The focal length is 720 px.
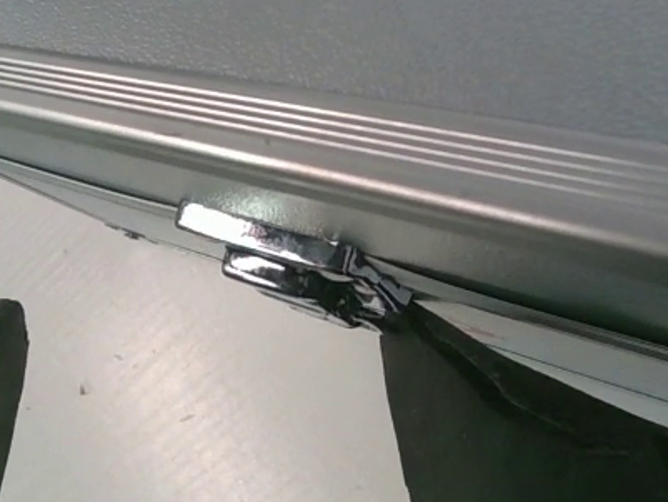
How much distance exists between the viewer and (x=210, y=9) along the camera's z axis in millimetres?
88

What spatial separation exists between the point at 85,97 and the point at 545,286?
61 millimetres

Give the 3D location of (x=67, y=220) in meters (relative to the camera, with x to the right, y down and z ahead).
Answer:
(-0.109, -0.012, 0.279)

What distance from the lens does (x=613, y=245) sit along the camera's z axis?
0.069 metres

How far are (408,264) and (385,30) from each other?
36 millimetres

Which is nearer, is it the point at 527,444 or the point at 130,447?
the point at 527,444

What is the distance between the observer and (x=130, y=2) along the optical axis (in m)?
0.092

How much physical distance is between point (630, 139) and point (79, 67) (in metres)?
0.065

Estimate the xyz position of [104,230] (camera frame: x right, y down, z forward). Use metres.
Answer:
(-0.090, -0.008, 0.271)

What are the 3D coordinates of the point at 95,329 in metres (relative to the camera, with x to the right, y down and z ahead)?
(-0.091, 0.030, 0.262)

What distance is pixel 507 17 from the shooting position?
0.254 feet

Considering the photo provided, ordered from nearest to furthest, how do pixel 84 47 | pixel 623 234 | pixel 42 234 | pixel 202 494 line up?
pixel 623 234, pixel 84 47, pixel 202 494, pixel 42 234

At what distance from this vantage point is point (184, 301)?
25.2cm

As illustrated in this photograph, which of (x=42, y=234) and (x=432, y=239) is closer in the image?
(x=432, y=239)

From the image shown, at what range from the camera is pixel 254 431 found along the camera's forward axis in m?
0.232

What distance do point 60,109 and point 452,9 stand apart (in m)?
0.050

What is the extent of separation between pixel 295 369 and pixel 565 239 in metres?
0.171

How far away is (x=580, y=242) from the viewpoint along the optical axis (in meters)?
0.070

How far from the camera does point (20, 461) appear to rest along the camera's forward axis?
260 mm

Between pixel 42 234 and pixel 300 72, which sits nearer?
pixel 300 72

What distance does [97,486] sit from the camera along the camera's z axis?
247 mm

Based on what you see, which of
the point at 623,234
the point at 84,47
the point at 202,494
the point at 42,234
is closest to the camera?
the point at 623,234
